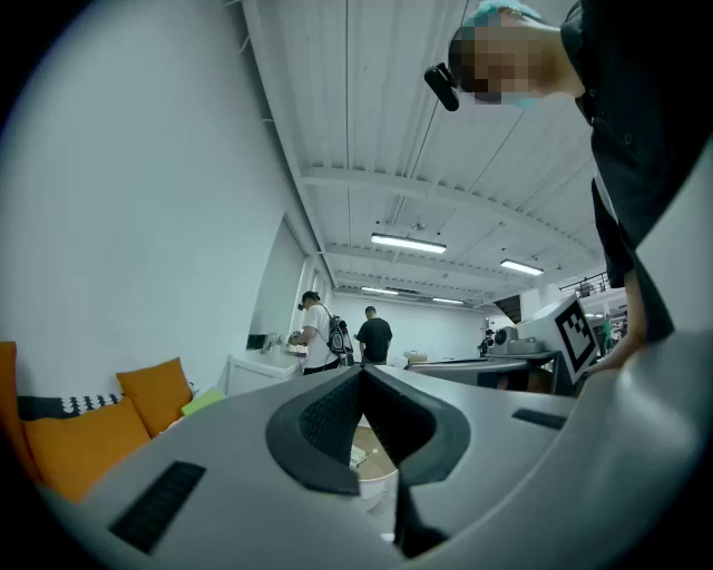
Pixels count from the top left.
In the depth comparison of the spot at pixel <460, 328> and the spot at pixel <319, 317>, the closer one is the spot at pixel <319, 317>.
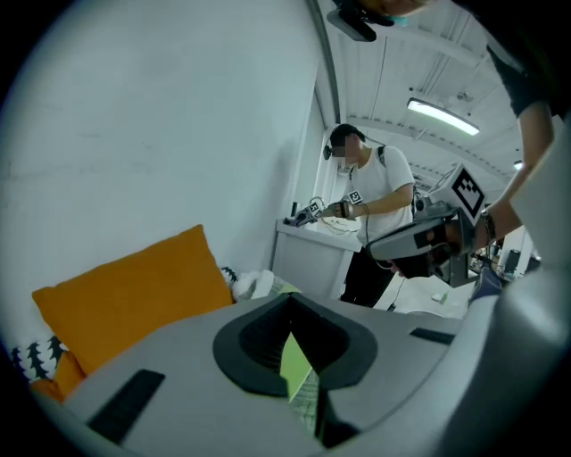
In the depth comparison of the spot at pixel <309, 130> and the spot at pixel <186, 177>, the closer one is the spot at pixel <186, 177>.
